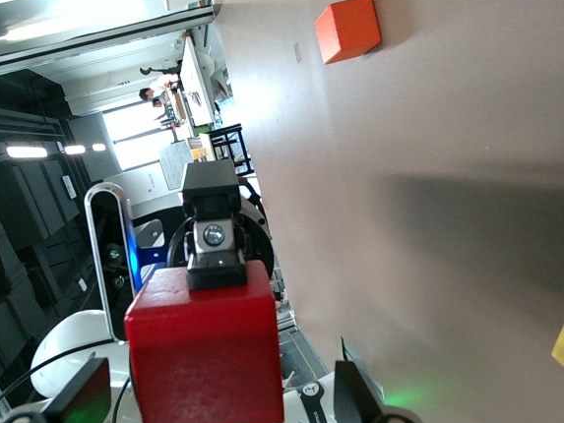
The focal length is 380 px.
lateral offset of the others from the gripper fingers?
Just about 11.5 cm right.
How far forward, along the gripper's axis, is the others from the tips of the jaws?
26.0 cm in the pointing direction.
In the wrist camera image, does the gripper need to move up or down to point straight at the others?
I'd say up.
